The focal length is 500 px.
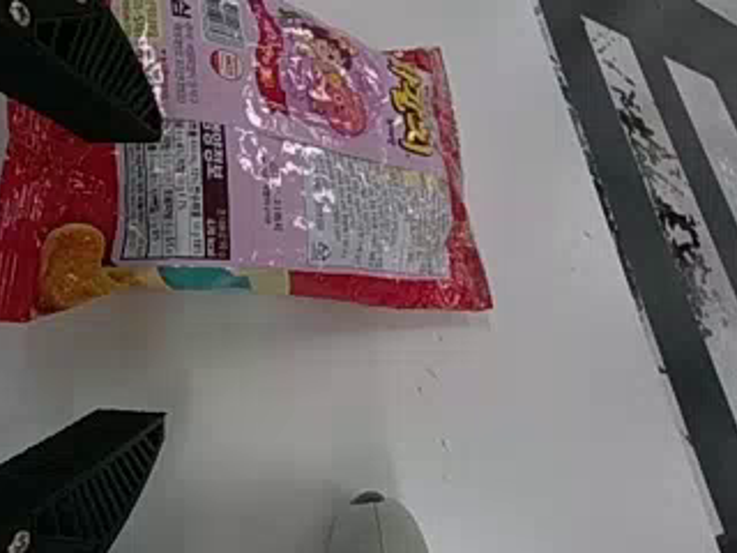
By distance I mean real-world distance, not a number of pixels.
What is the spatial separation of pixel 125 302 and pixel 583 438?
276mm

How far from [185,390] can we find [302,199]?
3.71 inches

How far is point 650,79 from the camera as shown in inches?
104.67

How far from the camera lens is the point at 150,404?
197 millimetres

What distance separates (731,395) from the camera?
6.286 feet

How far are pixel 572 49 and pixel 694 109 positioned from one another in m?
1.020

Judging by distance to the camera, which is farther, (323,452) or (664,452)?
(664,452)

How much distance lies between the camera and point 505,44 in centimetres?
44.7

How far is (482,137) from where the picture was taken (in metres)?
0.380

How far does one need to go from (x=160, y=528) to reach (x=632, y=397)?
315mm

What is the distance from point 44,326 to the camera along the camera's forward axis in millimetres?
187

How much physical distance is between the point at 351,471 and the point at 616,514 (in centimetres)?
18.4

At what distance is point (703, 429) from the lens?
1739 millimetres

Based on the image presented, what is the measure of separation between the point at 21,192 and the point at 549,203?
13.56 inches

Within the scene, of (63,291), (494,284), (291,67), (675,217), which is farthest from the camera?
(675,217)

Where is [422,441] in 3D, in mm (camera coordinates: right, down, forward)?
(27, 84, 256)

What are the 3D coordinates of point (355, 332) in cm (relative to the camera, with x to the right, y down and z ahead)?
(-0.7, 2.9, 25.9)

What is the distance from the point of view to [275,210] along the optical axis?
0.663 feet

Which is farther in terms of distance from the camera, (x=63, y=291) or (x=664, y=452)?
(x=664, y=452)

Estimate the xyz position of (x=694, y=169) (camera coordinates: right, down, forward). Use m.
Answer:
(1.608, -0.531, 2.518)

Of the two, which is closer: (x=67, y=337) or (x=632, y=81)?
(x=67, y=337)

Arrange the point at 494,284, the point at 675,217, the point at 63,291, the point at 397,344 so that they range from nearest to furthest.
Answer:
the point at 63,291, the point at 397,344, the point at 494,284, the point at 675,217

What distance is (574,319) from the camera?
35.6 centimetres
